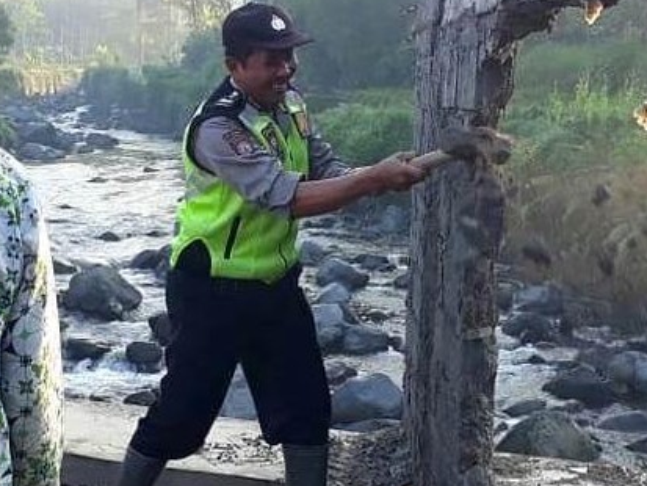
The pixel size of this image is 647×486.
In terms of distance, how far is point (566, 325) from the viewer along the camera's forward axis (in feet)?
41.7

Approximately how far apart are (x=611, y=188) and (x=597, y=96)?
4585 mm

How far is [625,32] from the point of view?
2368 centimetres

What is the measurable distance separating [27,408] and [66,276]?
1321cm

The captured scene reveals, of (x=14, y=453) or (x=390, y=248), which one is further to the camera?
(x=390, y=248)

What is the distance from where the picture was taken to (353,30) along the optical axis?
3181 cm

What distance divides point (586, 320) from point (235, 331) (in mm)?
9946

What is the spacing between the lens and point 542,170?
51.9ft

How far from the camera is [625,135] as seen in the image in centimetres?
1585

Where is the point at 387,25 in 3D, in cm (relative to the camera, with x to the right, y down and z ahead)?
(174, -591, 3150)

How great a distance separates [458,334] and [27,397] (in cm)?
174

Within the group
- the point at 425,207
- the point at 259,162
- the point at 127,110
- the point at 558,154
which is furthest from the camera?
the point at 127,110

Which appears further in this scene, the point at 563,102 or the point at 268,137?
the point at 563,102

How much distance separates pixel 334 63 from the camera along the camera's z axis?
3238 centimetres

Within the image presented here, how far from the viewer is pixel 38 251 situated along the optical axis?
1920 millimetres

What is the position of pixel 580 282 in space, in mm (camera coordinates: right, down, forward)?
(3046, 476, 13922)

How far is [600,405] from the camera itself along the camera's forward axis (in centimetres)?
1032

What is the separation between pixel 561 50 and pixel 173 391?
2145 cm

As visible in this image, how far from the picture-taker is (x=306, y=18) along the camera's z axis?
32765 mm

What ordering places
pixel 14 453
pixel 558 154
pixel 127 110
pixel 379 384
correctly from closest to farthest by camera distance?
pixel 14 453
pixel 379 384
pixel 558 154
pixel 127 110

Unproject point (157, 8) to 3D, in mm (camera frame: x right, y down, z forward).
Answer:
(-10826, -15283, 74409)

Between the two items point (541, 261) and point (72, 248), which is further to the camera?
point (72, 248)

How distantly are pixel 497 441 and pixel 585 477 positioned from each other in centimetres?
338
